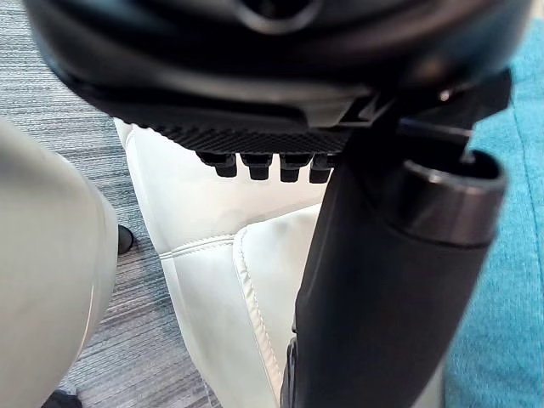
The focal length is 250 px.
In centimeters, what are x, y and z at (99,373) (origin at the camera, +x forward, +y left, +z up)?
(51.9, 38.0, -32.3)

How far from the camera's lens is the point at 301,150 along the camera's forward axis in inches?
2.63

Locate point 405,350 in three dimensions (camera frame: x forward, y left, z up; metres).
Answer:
(0.052, -0.025, -0.028)

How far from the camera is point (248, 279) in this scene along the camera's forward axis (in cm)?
21.1

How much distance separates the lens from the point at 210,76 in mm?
43

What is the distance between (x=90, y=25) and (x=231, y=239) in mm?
201

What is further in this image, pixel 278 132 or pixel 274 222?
pixel 274 222

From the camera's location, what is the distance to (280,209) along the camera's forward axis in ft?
0.808

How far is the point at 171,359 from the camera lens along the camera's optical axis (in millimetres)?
580

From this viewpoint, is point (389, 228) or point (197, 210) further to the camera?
point (197, 210)

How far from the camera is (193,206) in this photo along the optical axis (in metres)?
0.241

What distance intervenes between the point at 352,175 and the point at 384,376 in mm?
44

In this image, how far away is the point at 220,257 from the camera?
0.757 ft

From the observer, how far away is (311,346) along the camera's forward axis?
6.3 centimetres

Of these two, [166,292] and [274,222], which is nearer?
[274,222]

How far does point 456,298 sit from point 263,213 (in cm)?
19.8
